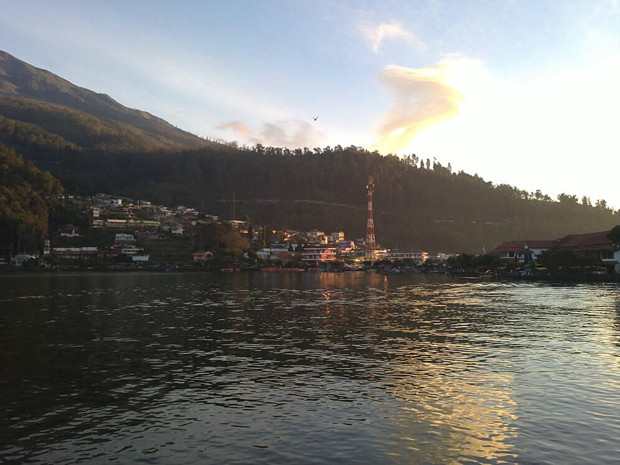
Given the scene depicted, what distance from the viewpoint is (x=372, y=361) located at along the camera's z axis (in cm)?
2258

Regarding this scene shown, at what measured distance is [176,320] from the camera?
37281 mm

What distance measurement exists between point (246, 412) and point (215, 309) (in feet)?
102

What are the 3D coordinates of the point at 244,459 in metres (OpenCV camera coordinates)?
(-1.64, 5.71, 11.79)

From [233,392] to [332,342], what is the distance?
36.9 ft

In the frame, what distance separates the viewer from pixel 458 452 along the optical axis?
478 inches

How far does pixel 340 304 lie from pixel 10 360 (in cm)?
3255

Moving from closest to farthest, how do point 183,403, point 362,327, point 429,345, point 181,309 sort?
point 183,403, point 429,345, point 362,327, point 181,309

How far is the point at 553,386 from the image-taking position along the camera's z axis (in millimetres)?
18234

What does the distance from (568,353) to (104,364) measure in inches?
916

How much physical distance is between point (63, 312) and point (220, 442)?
34.9m

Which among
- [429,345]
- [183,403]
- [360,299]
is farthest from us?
[360,299]

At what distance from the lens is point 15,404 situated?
15.9m

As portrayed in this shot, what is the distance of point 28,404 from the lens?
15836mm

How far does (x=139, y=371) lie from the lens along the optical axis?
20.4 meters

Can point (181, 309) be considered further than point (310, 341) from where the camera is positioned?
Yes

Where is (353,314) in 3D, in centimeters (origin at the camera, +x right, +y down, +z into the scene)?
(381, 723, 4125)

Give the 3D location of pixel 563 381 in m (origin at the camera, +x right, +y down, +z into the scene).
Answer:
(10.22, 6.02, 18.89)

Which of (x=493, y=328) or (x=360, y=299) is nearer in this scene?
(x=493, y=328)

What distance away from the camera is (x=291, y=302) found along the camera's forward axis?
51.9 m

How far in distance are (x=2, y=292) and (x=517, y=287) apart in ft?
256

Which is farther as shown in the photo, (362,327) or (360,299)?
(360,299)

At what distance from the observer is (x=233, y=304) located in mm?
49562
